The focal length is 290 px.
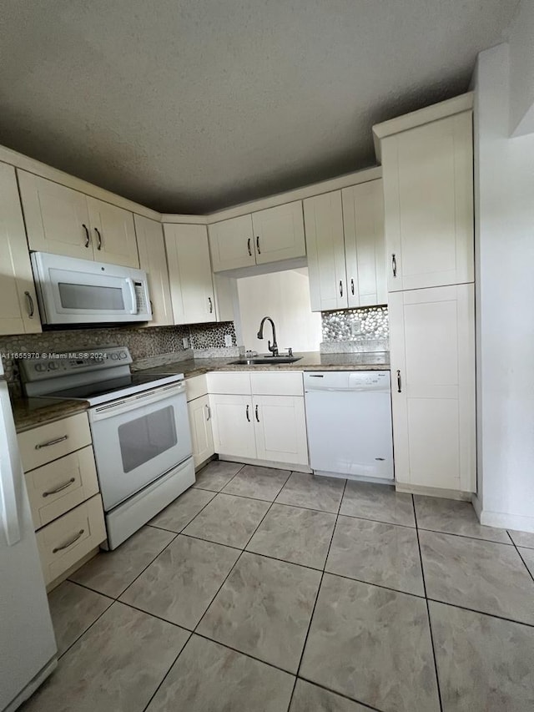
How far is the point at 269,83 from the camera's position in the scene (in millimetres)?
1438

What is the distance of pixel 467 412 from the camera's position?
1719 millimetres

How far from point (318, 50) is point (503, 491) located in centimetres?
236

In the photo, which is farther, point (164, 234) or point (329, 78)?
point (164, 234)

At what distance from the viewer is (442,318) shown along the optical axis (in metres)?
1.70

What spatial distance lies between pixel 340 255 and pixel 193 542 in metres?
2.19

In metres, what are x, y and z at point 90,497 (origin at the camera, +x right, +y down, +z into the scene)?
(-0.95, 0.76, 1.55)

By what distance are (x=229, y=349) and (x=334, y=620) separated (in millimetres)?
2349

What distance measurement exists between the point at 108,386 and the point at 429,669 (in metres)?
2.04

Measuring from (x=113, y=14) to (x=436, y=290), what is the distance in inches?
74.1

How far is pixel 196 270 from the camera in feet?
8.74

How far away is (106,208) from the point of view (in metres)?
2.06

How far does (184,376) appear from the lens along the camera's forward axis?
225 centimetres

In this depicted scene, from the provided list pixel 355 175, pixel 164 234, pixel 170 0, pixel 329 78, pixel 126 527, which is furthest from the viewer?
pixel 164 234

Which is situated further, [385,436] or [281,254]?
[281,254]

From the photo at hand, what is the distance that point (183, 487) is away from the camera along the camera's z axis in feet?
7.06

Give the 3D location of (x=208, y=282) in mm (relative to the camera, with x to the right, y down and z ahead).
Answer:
(-556, -694, 2734)

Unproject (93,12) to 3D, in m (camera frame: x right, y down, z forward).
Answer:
(-0.62, -1.23, 1.04)

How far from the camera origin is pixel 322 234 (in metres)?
2.27

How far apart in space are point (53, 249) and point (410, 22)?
6.81 ft

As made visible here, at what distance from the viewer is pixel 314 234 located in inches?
90.4

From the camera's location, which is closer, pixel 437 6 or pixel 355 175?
pixel 437 6

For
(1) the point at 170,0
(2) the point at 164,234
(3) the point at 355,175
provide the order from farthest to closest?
1. (2) the point at 164,234
2. (3) the point at 355,175
3. (1) the point at 170,0
